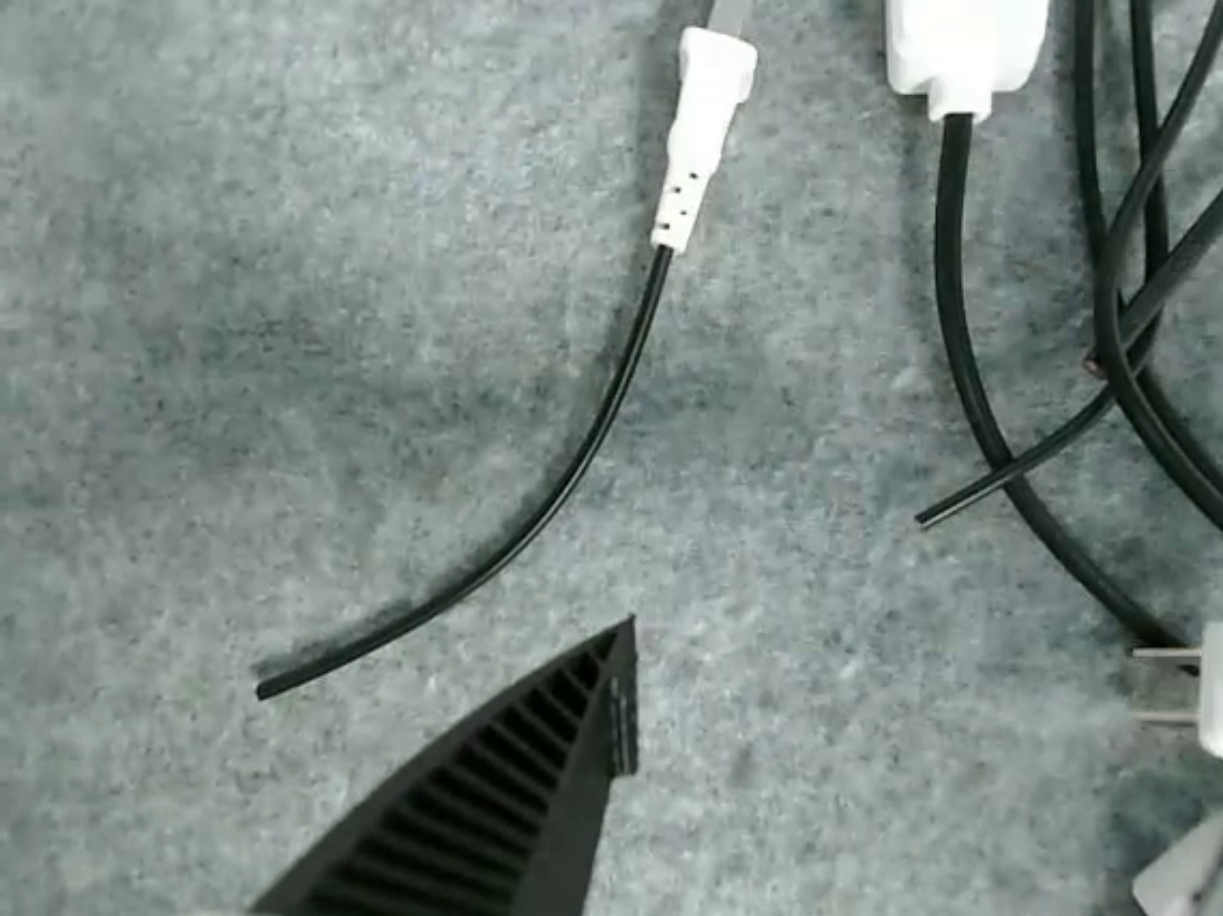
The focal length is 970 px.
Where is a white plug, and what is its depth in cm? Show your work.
Position in the image: (955, 52)
Edge pixels: (887, 60), (1035, 60)
Apparent size = 1035 − 887 = 148 px
Actual size ≈ 2.7 cm
Distance = focal length × actual size ÷ apparent size = 970 × 2.7 ÷ 148 = 17.7 cm
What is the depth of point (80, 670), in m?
0.20
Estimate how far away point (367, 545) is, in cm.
19.9
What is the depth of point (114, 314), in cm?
20.3
